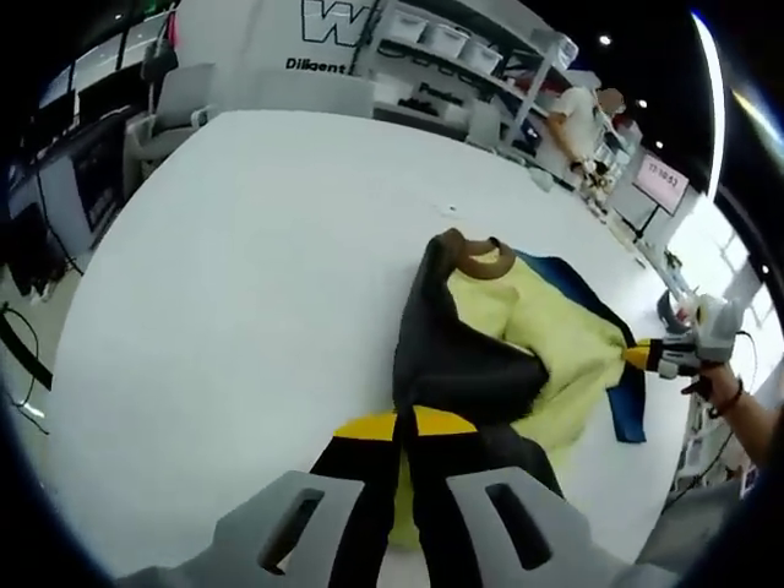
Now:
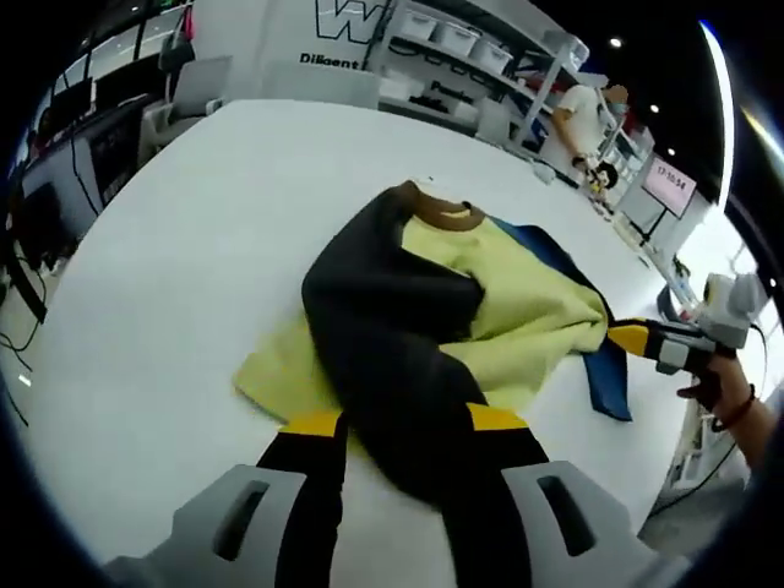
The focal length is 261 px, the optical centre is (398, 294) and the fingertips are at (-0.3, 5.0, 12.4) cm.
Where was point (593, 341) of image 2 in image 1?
[615, 374]
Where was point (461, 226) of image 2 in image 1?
[496, 272]
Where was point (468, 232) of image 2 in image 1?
[503, 277]
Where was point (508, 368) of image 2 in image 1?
[558, 429]
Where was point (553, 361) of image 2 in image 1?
[587, 411]
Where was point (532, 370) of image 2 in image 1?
[573, 427]
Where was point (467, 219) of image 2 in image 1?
[500, 263]
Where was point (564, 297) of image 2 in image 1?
[592, 336]
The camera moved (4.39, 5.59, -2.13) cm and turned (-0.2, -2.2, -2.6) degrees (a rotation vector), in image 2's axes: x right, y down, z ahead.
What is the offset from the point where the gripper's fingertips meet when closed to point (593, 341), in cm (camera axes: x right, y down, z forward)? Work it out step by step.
Match in image 1: (615, 374)
Lens distortion: too large to triangulate
Depth: about 21.9 cm
Right of the camera: about 21.0 cm
Down from the camera: about 5.0 cm
Offset = (right, down, depth) - fingertips = (21.0, 5.0, 21.9) - (-0.3, 5.0, 12.4) = (21.3, 0.0, 9.5) cm
Between the fingers? no
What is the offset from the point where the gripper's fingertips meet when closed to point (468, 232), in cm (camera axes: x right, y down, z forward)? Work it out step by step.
Match in image 1: (503, 277)
Lens distortion: small
Without the rotation = (503, 277) rotated by (0.2, 2.2, 2.6) degrees = (516, 281)
Parallax in y = 281 - 232 = 49 px
Pixels from centre = 281 - 294 = -13 px
Depth = (focal length * move down - pixels from centre * move ahead) / parallax = (261 * 5.59 - (-13) * (-2.13)) / 49 = (1458.99 - 27.69) / 49 = 1431.3 / 49 = 29.2 cm
Right of the camera: about 8.3 cm
Down from the camera: about -7.3 cm
Offset = (right, down, depth) - fingertips = (8.3, -7.3, 29.2) - (-0.3, 5.0, 12.4) = (8.6, -12.3, 16.8) cm
Between the fingers? no
